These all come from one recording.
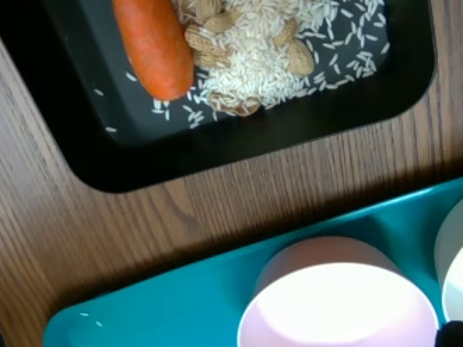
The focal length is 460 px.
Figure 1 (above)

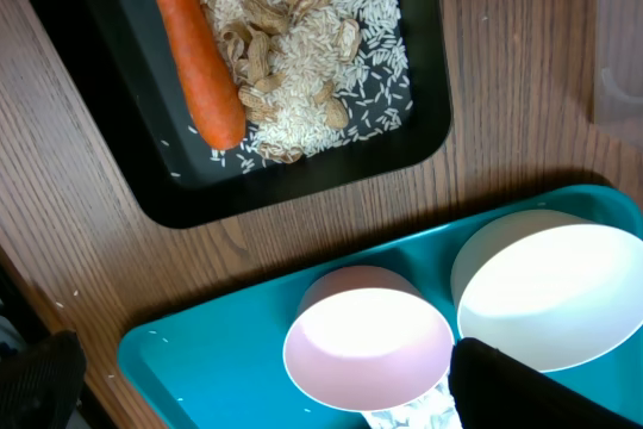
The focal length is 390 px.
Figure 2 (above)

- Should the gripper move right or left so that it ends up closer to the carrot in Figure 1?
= left
